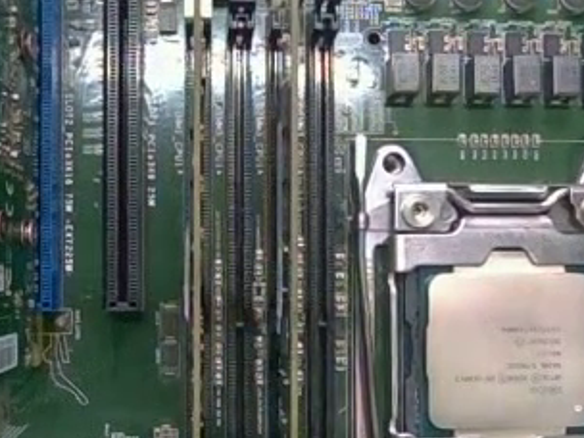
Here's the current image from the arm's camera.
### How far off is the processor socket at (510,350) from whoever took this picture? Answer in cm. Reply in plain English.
The distance between the lens and the processor socket at (510,350) is 18.9 cm.

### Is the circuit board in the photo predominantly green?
Yes, the circuit board is predominantly green.

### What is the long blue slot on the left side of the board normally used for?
Connecting an expansion card

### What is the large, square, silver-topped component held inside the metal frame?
A computer processor

